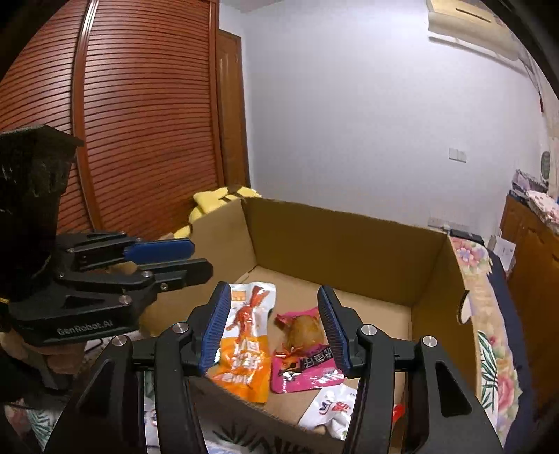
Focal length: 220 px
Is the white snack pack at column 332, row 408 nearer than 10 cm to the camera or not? No.
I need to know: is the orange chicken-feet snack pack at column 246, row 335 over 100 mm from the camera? Yes.
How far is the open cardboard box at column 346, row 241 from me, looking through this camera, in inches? 10.7 in.
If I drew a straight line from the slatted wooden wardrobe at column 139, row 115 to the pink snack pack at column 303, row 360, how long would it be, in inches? 36.3 in.
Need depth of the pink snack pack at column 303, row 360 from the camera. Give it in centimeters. 19.7 cm.
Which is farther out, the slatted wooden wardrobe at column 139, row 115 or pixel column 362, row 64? Pixel column 362, row 64.
